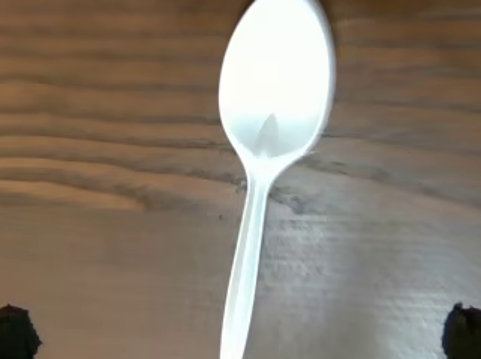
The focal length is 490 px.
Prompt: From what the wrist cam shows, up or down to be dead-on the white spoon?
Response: up

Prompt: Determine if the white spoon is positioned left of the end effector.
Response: no

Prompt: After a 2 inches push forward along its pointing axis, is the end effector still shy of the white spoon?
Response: yes

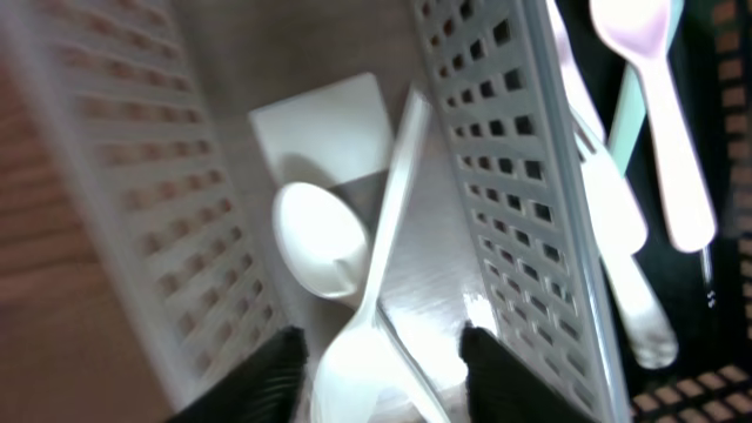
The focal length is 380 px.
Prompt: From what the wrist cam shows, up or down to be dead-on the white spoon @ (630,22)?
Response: up

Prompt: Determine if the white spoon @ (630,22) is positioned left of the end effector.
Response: no

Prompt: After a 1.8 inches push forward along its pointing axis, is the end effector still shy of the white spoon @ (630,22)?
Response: yes

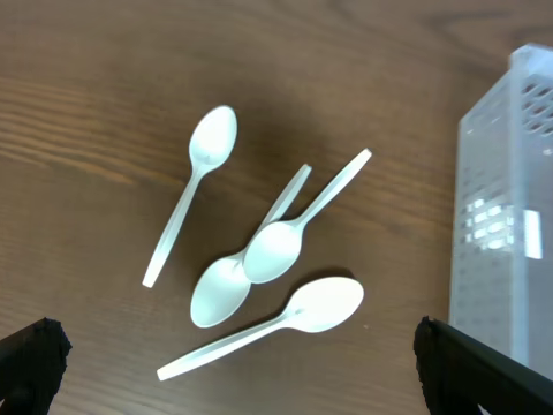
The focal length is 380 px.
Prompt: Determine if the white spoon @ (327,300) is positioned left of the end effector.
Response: no

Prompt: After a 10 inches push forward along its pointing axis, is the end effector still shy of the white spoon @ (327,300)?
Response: no

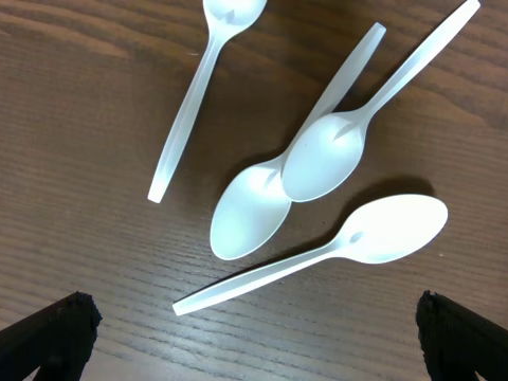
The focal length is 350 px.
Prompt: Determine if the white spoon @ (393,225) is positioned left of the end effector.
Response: no

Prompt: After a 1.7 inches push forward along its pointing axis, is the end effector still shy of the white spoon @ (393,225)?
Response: yes

